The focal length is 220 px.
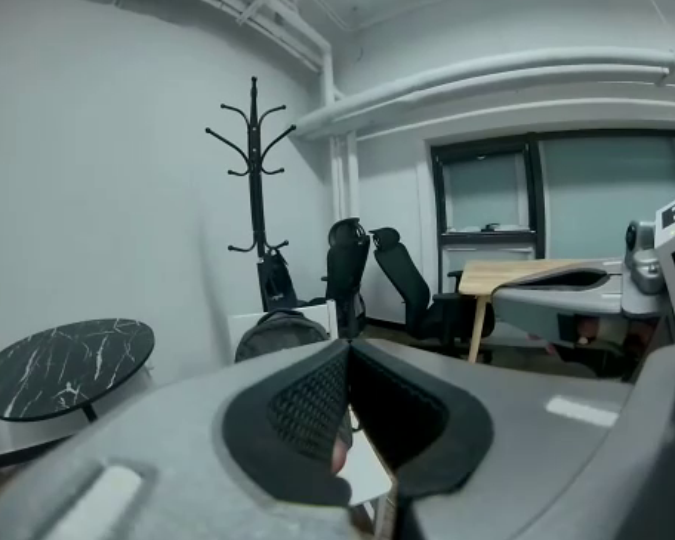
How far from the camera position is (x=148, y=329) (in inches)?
33.85

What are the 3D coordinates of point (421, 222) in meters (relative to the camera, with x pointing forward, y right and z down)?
(1.905, 0.758, -0.417)

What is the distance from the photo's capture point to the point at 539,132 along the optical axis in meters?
1.290

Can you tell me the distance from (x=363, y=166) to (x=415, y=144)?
565 millimetres

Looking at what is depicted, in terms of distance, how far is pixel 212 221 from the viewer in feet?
4.660

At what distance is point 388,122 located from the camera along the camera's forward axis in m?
1.808

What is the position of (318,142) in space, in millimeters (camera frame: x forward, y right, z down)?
(2237, -220, -1415)

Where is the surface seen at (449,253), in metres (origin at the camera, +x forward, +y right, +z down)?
(2.121, 1.134, -0.142)

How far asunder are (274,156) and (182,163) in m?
0.822

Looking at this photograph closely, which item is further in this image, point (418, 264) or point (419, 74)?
point (418, 264)

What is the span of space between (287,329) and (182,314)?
1052mm

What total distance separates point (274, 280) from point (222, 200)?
92.2cm

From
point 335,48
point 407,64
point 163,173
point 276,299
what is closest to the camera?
point 276,299

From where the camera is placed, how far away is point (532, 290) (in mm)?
130

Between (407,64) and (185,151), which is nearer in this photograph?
(185,151)

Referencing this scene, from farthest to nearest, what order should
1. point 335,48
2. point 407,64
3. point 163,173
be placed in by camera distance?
1. point 335,48
2. point 407,64
3. point 163,173

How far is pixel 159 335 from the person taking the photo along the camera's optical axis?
1.204 meters

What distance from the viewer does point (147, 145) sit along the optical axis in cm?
97.6

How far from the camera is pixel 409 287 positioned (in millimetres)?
1546

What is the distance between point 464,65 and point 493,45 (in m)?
0.672

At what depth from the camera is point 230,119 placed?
54.24 inches

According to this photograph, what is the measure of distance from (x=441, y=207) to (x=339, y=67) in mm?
1814

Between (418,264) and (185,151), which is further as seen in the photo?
(418,264)
